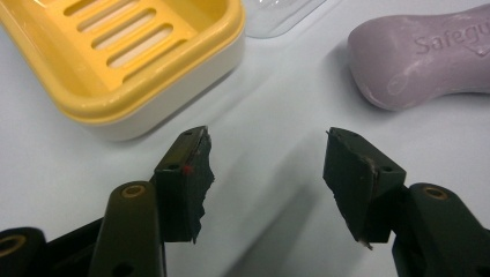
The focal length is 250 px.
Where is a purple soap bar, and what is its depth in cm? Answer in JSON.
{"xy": [421, 54], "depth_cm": 10.6}
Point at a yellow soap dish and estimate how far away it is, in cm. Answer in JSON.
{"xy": [125, 55], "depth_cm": 14.0}
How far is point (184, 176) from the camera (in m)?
0.071
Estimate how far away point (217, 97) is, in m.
0.138
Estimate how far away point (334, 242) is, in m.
0.108
